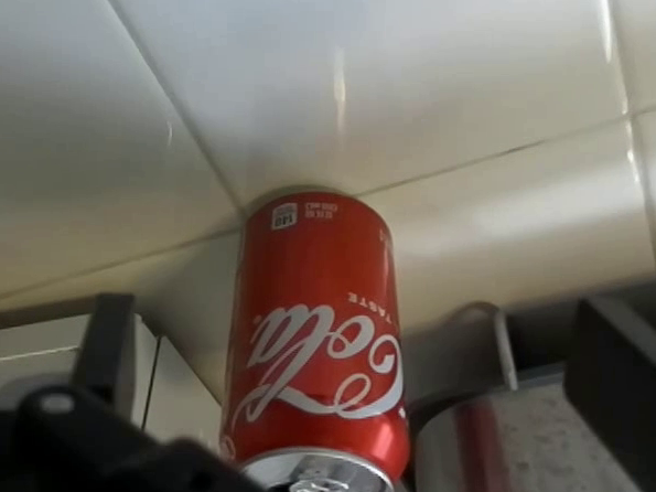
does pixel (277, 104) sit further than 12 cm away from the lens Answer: Yes
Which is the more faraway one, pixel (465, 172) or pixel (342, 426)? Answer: It's pixel (465, 172).
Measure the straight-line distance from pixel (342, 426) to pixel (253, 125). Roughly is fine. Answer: They're about 12 cm apart.
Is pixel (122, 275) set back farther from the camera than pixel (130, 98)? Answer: Yes
